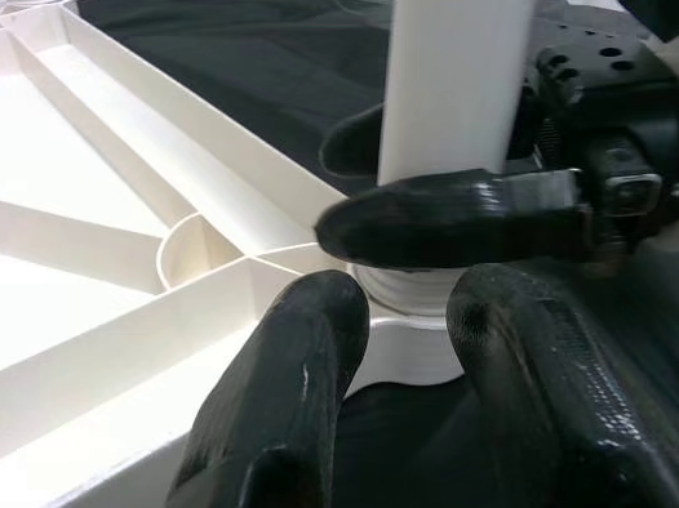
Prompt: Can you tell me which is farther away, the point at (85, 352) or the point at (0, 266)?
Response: point at (0, 266)

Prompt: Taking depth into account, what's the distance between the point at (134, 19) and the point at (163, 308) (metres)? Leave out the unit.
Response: 0.414

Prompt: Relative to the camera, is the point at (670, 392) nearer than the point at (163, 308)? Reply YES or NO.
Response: NO

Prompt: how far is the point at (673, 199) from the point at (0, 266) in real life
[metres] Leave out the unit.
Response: 0.233

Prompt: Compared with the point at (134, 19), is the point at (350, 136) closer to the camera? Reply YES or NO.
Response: YES

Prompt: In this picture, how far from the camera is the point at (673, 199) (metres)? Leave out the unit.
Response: 0.124

